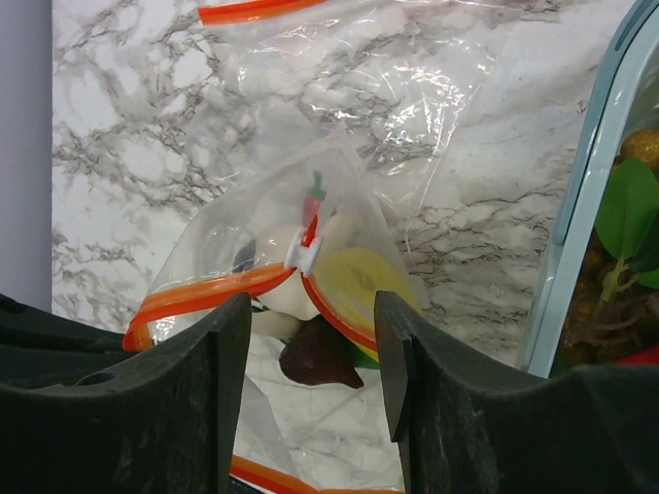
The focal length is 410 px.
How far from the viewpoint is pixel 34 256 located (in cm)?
61.1

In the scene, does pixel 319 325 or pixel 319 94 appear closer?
pixel 319 325

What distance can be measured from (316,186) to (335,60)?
0.115m

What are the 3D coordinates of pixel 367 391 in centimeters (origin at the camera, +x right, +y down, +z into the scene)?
(3.3, 13.3, 37.6)

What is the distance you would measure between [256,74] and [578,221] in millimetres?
347

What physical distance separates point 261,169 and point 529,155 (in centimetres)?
24.5

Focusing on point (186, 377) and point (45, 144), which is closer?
point (186, 377)

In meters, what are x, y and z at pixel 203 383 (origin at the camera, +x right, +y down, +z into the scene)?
(-0.028, 0.030, 0.089)

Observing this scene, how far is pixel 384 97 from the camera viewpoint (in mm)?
345

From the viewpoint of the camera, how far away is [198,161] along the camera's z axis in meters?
0.448

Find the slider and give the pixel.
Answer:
[306, 247]

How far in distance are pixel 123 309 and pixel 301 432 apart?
29.1 cm

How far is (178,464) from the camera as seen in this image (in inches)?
2.95

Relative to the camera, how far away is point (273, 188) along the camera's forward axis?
15.45 inches

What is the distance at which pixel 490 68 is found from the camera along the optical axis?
306 millimetres

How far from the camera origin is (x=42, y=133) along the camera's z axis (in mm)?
590

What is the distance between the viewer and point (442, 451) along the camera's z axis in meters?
0.066

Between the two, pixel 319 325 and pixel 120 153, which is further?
pixel 120 153
